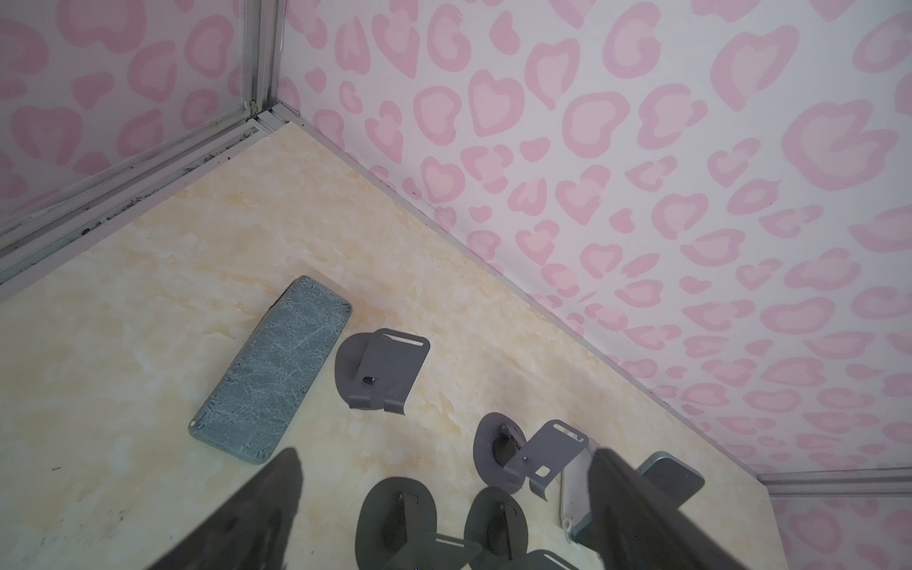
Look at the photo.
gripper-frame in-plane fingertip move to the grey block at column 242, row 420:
left by 16.7 centimeters, down by 12.5 centimeters
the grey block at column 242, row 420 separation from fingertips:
24.3 centimeters
